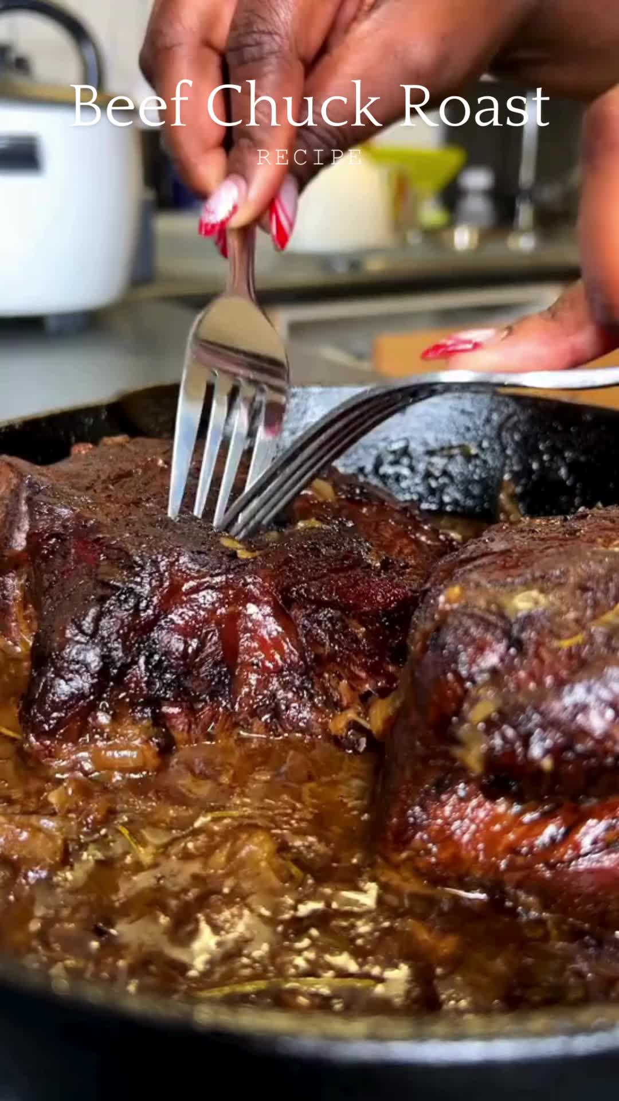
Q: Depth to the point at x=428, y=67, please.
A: about 43.1 centimetres
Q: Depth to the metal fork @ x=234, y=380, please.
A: about 41.8 centimetres
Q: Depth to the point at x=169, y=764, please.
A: about 35.4 centimetres
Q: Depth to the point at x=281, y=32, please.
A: about 40.6 centimetres
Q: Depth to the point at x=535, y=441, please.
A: about 47.0 centimetres
